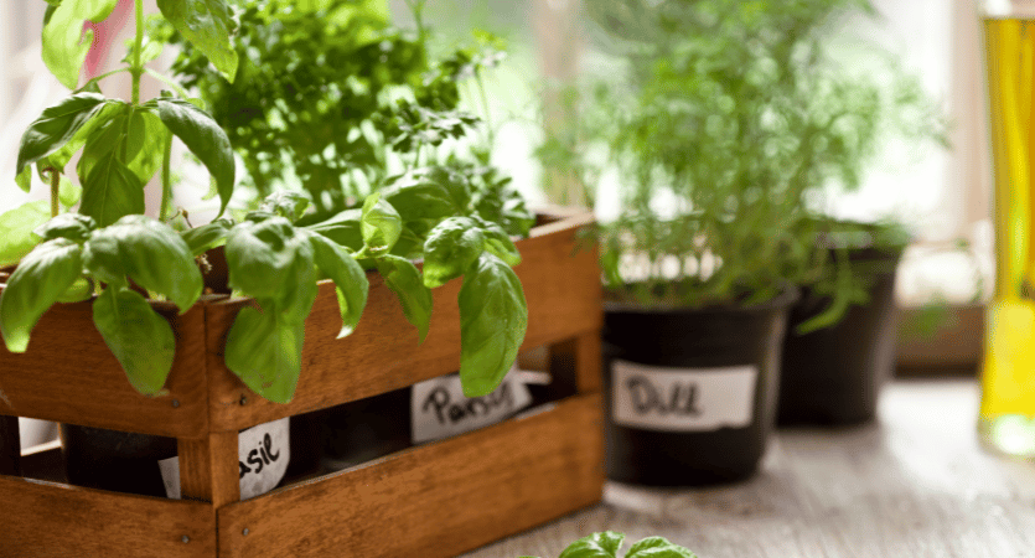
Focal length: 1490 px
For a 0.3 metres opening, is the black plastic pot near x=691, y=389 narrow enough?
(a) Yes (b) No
a
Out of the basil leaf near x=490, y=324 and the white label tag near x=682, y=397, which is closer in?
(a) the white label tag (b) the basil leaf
b
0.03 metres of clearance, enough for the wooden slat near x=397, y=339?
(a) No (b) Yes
a
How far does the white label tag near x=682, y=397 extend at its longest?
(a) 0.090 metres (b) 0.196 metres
a
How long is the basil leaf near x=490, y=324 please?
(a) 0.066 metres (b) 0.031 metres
a
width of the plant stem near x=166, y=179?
0.005 metres
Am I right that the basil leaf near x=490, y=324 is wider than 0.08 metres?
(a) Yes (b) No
b
